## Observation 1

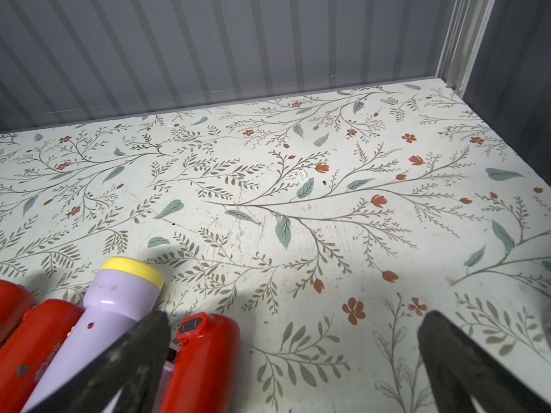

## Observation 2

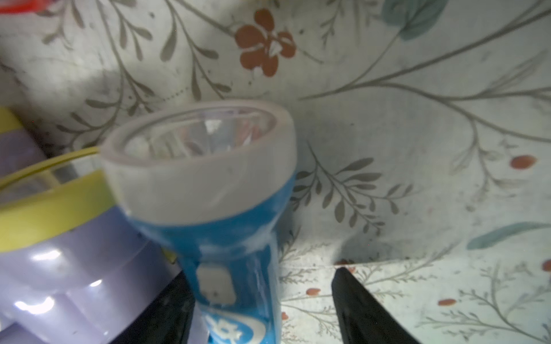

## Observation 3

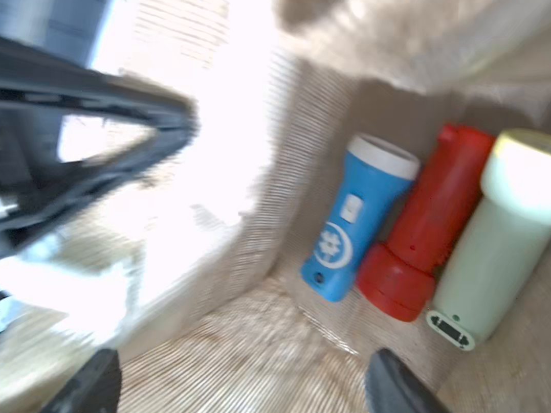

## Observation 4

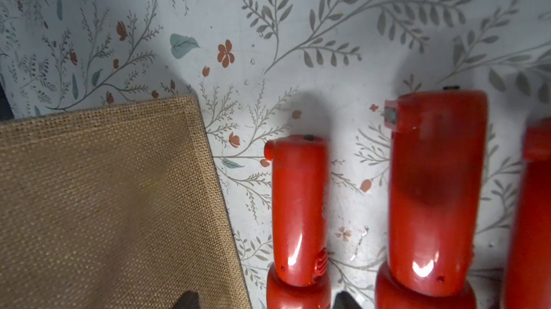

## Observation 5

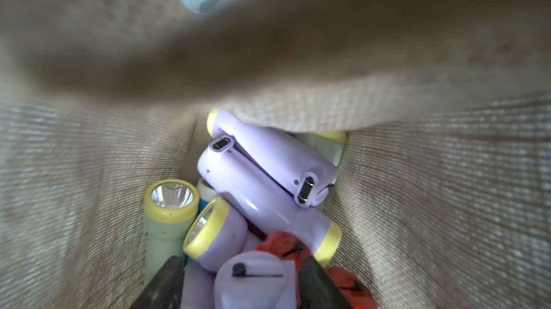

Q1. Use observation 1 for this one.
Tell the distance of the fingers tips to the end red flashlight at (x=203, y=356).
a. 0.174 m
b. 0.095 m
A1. b. 0.095 m

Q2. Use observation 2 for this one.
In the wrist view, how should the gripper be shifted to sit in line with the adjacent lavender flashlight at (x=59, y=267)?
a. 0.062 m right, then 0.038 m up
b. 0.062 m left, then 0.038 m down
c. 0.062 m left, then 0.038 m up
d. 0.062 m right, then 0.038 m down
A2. c. 0.062 m left, then 0.038 m up

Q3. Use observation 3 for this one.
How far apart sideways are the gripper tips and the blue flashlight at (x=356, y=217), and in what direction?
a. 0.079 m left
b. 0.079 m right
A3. b. 0.079 m right

